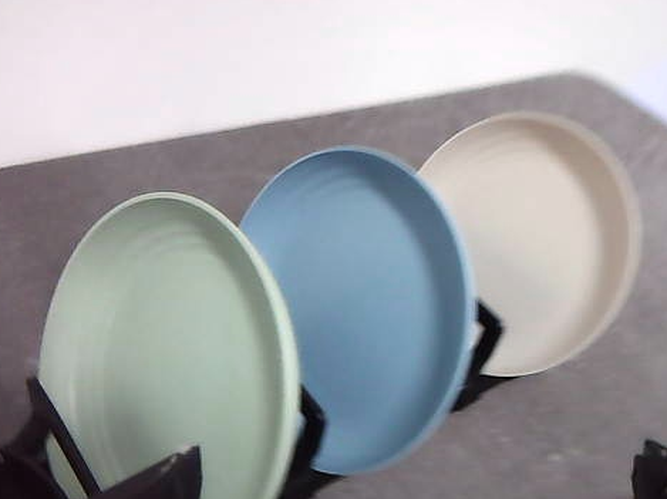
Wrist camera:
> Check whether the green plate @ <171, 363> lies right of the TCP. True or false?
false
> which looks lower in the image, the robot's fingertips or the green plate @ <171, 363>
the robot's fingertips
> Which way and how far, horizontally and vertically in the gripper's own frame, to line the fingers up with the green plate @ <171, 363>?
left 5.6 in, then down 2.8 in
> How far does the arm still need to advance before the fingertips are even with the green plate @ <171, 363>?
8.8 in
